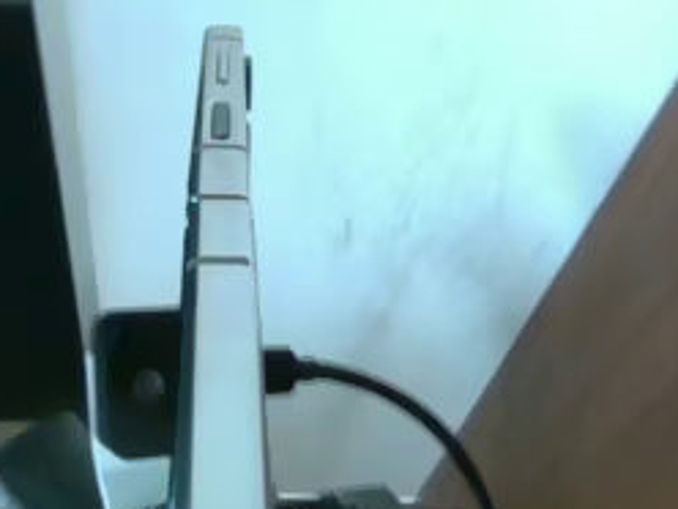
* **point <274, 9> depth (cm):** 50
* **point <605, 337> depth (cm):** 63
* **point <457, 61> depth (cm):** 53
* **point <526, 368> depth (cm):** 78
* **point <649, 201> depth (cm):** 59
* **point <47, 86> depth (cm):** 52
